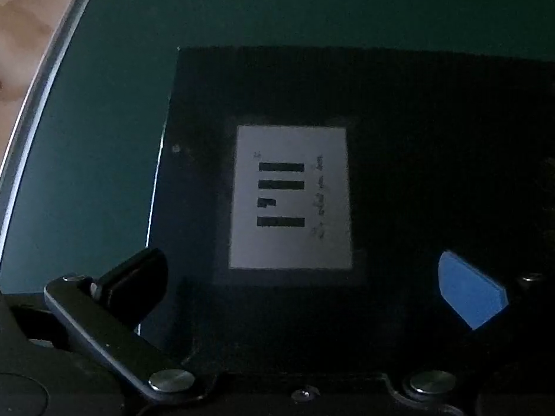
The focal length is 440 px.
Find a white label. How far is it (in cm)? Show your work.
Position in the image: (289, 190)
Endpoints: (232, 197), (348, 198)
Apparent size = √((348 − 232)² + (198 − 197)²) = 116 px
Actual size ≈ 4.8 cm
Depth = focal length × actual size ÷ apparent size = 440 × 4.8 ÷ 116 = 18.2 cm
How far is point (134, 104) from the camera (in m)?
0.27
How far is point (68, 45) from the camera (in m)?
0.30
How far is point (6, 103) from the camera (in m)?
0.29
